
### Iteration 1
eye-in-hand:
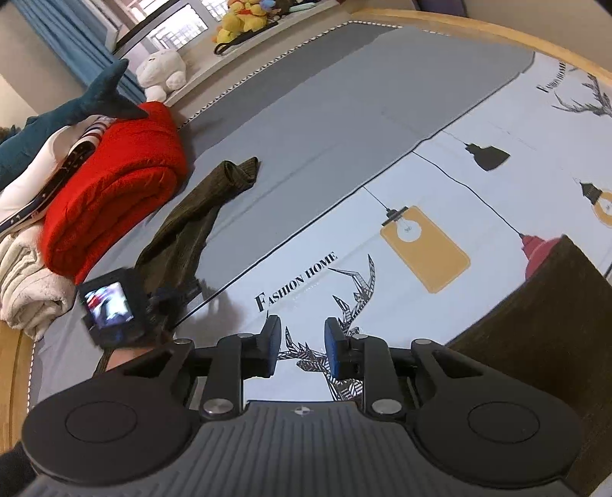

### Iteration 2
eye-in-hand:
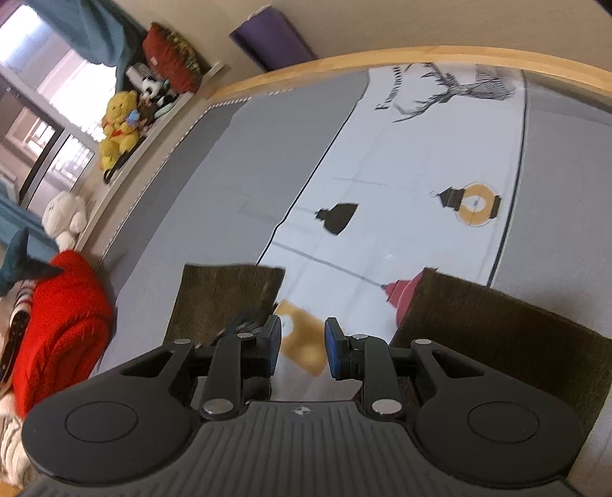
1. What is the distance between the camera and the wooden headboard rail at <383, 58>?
45.6 cm.
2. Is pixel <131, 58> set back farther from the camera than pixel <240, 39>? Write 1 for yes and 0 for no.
1
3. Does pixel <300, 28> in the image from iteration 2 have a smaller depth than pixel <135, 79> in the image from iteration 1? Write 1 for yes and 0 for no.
1
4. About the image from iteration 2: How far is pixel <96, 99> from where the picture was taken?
133.1 cm.
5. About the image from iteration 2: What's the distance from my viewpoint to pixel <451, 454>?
3.9 cm.
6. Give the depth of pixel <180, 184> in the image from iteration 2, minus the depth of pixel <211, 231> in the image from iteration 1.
28.4 cm.
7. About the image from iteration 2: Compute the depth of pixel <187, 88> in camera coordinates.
100.5 cm.
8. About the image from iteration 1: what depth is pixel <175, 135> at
79.1 cm.
